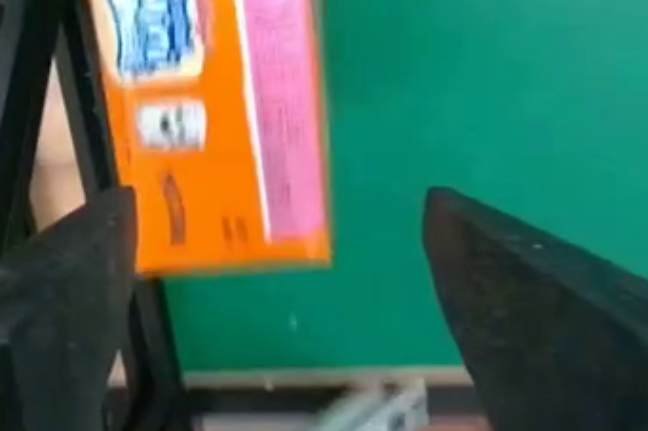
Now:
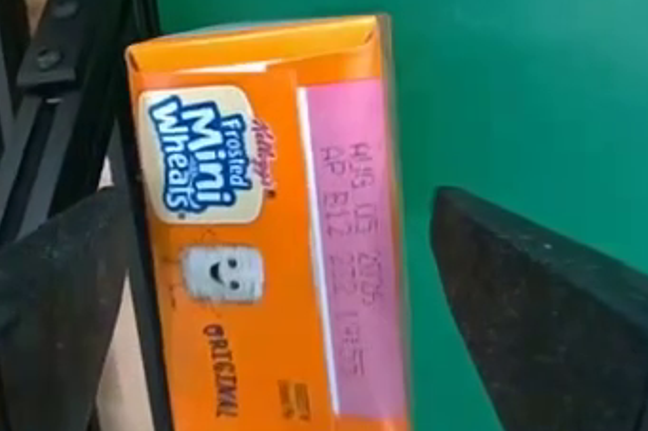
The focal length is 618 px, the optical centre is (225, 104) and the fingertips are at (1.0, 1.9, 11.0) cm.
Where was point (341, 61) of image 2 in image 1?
out of view
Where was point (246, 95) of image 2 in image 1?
out of view
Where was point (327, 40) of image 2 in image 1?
out of view
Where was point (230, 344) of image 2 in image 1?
[179, 185]
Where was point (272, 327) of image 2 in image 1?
[214, 167]
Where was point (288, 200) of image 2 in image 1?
[225, 57]
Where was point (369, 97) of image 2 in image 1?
out of view
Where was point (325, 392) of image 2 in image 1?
[260, 220]
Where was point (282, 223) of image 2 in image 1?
[220, 77]
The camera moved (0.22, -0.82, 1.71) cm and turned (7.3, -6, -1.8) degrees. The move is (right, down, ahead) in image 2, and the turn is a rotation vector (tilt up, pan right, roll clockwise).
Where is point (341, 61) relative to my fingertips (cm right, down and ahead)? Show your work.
Match in image 1: out of view, so can't triangulate
Estimated depth ≈ 9.2 cm
Right of the camera = (x - centre x) × depth / focal length = (341 - 225) × 9.2 / 618 = 1.7 cm
Down from the camera = (y - centre y) × depth / focal length = (61 - 104) × 9.2 / 618 = -0.6 cm
Offset = (right, down, depth) - fingertips = (1.7, -0.6, 9.2) - (1.0, 1.9, 11.0) = (0.7, -2.5, -1.8) cm
Would the fingertips close on that exact spot? no
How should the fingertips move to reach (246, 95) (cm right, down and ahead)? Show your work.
Match in image 1: out of view, so can't triangulate
Estimated depth ≈ 9.6 cm
Right of the camera = (x - centre x) × depth / focal length = (246 - 225) × 9.6 / 618 = 0.3 cm
Down from the camera = (y - centre y) × depth / focal length = (95 - 104) × 9.6 / 618 = -0.1 cm
Offset = (right, down, depth) - fingertips = (0.3, -0.1, 9.6) - (1.0, 1.9, 11.0) = (-0.7, -2.0, -1.4) cm
Would the fingertips close on that exact spot? no
